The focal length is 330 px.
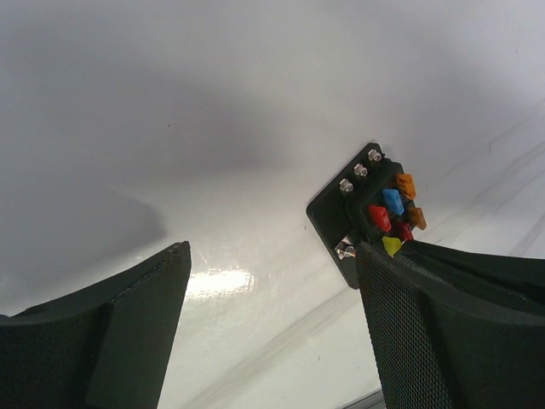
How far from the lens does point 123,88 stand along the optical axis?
13.5 centimetres

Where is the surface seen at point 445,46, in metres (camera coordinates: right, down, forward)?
(0.131, -0.120, 0.248)

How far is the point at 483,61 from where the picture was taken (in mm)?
283

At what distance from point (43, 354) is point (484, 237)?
41.5 cm

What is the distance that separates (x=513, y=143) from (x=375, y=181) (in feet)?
0.815

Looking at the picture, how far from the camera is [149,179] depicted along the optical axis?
14.9cm

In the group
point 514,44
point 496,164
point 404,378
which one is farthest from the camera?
point 496,164

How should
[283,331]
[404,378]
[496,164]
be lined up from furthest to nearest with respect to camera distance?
[496,164] > [283,331] > [404,378]

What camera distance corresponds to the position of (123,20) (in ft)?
0.424

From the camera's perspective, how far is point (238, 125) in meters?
0.167

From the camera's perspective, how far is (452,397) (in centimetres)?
7.4

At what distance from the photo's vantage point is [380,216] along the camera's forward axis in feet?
0.662

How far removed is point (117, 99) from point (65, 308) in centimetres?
9.0

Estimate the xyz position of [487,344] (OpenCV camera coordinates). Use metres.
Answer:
(0.041, 0.026, 0.063)

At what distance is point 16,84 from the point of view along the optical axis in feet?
0.380

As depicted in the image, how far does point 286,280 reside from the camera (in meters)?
0.210

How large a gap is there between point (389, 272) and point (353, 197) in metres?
0.103

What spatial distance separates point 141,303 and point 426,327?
0.262 feet

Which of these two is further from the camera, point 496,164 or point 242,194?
point 496,164

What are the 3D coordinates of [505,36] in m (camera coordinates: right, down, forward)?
(0.208, -0.151, 0.294)

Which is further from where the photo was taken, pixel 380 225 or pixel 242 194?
pixel 380 225

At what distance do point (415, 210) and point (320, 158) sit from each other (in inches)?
3.15

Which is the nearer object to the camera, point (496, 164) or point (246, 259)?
point (246, 259)
